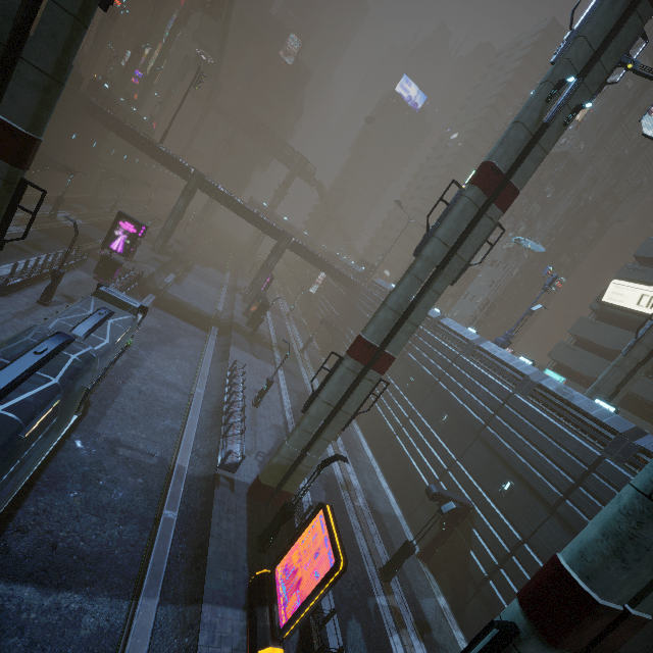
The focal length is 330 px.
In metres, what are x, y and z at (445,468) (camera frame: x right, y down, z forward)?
(8.34, 9.99, 22.92)

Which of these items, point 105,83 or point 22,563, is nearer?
point 22,563

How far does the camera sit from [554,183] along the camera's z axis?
45281mm

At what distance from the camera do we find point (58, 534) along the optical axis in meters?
11.6

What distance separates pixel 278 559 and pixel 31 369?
34.8 ft

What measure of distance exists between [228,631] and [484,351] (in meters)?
23.2

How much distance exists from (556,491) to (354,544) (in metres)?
11.1

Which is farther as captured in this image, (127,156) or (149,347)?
(127,156)

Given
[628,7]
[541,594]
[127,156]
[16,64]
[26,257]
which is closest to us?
[541,594]

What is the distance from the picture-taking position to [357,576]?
16.5 m

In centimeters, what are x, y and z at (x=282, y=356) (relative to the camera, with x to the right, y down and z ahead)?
(-517, 350, 3800)

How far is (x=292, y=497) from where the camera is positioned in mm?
17578

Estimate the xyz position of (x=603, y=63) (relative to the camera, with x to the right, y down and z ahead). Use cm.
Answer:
(1103, -1046, 1300)

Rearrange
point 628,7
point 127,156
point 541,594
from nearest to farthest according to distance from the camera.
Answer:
point 541,594 < point 628,7 < point 127,156

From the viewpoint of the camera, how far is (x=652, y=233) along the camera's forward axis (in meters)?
68.9

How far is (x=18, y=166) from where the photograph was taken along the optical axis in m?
10.1

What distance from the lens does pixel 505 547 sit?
17.7 meters

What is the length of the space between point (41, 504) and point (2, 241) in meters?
9.52

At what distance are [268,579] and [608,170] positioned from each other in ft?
206

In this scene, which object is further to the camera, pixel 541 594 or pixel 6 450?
pixel 6 450

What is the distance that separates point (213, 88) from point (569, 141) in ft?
226

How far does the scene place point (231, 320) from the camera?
39000 millimetres

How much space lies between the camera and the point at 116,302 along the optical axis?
16547mm
